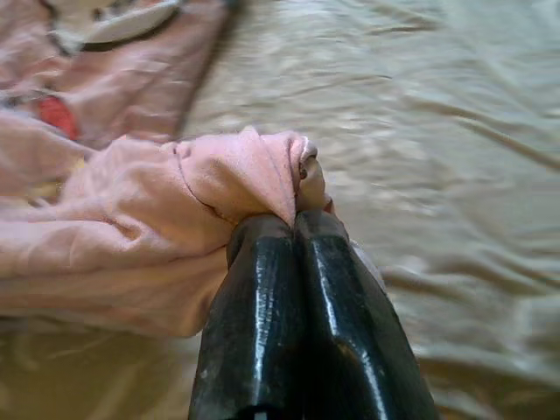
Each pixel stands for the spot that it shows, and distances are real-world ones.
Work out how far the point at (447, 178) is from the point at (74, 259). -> ~14.3 in
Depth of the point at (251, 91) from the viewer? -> ~18.4 in
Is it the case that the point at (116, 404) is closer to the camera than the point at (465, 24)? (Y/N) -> Y
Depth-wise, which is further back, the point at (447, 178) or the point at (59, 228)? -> the point at (447, 178)
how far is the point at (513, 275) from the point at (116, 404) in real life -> ~14.1 in
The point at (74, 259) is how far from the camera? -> ~5.0 in
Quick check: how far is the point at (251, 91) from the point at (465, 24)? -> ~13.6 in
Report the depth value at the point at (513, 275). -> ~12.5 in
